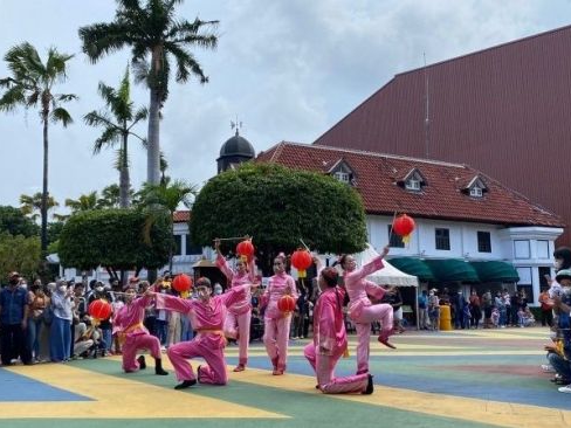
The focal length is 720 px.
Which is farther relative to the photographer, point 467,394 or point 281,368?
point 281,368

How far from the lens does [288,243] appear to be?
2525 cm

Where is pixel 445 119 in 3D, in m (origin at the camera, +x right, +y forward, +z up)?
(11.51, 52.38, 6.79)

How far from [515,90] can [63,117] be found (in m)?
31.6

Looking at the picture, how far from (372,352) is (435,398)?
7277 millimetres

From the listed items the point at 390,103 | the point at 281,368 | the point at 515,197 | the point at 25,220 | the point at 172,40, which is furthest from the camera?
the point at 25,220

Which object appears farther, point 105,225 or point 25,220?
point 25,220

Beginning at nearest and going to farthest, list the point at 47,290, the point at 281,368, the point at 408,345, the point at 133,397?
1. the point at 133,397
2. the point at 281,368
3. the point at 47,290
4. the point at 408,345

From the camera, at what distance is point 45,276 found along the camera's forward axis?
3143 cm

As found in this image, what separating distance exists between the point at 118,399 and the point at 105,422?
179 centimetres

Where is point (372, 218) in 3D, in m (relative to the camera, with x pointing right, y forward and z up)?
(4.32, 35.92, -0.20)

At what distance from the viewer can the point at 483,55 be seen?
51.1 meters

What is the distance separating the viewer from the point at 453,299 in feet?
106

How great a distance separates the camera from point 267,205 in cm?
2548

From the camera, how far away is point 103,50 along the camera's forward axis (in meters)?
29.6

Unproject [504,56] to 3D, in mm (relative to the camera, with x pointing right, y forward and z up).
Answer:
(15121, 50201, 10854)

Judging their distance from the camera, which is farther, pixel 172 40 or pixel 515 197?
pixel 515 197

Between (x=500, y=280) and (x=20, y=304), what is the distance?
28.9 metres

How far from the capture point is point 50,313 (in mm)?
14859

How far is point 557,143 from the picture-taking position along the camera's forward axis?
47.6 metres

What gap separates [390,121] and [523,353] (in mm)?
40342

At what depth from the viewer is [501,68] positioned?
50.3 metres

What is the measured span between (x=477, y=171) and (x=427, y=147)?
23.2ft
